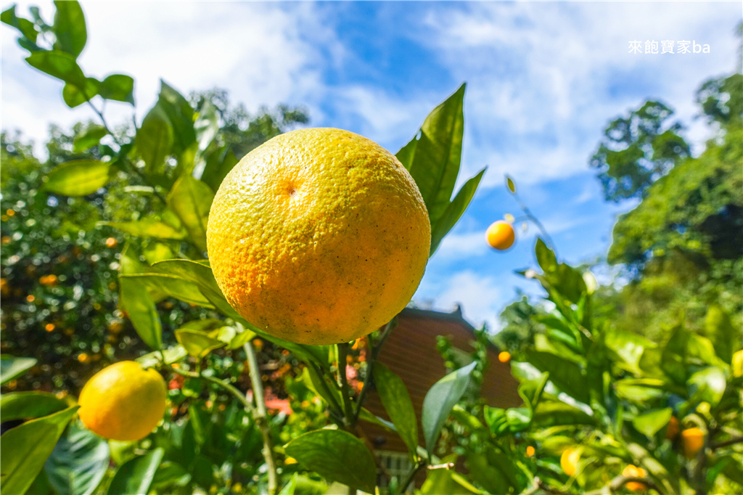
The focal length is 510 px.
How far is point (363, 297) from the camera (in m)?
0.159
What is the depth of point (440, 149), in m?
0.212
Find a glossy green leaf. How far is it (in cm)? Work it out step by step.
Location: (438, 154)
Edges: (431, 223), (459, 87)
Size in pixels = √((459 − 431)² + (223 − 87)²) = 139 px
Physical size ≈ 5.8 cm
Distance = focal length × physical size ÷ size in pixels = 510 × 5.8 ÷ 139 = 21.3 cm
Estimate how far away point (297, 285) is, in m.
0.157
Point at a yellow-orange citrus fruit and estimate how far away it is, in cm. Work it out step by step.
Location: (318, 237)
Edges: (207, 242), (429, 233)
Size in pixels = √((429 − 207)² + (242 − 233)²) = 222 px
Physical size ≈ 7.1 cm
Distance = focal length × physical size ÷ size in pixels = 510 × 7.1 ÷ 222 = 16.3 cm
